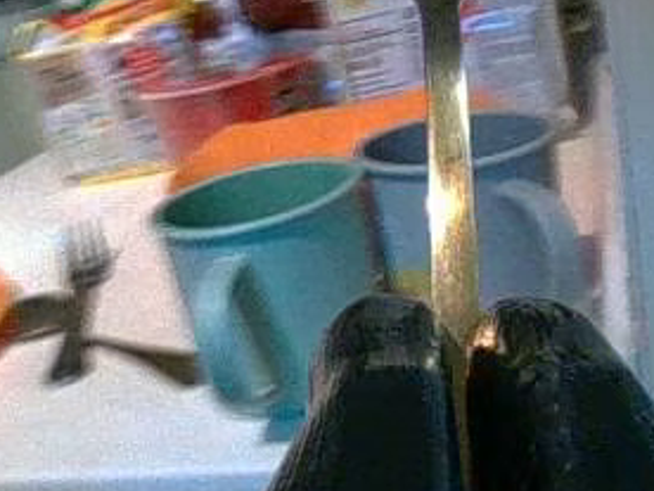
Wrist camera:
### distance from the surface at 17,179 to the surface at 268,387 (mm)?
It comes to 585 mm.

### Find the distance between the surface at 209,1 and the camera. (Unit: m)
Roughly 0.743 m.

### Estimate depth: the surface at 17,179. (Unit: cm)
I'd say 86.9 cm.

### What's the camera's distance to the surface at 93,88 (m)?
The surface at 93,88 sits about 0.766 m away.

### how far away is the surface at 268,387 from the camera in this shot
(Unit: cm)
I'd estimate 35.2 cm.

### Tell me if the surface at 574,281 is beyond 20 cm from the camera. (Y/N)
Y

